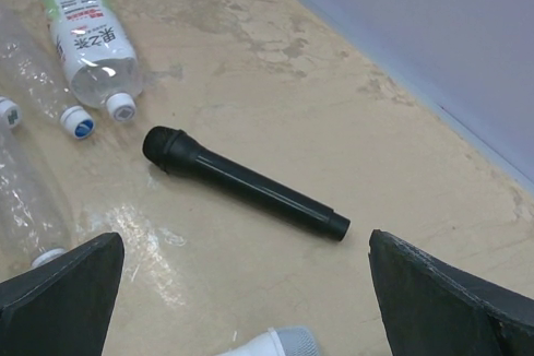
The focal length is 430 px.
[request] To place a cup beside the white cap at (76, 120) on the side away from the black microphone, should it go right or left of the white cap at (76, 120) in the image?
[reply] left
[request] Suppose the white cap at (76, 120) and the black microphone switched positions. On which side of the white cap at (76, 120) would the black microphone then be, right or left?
[reply] left
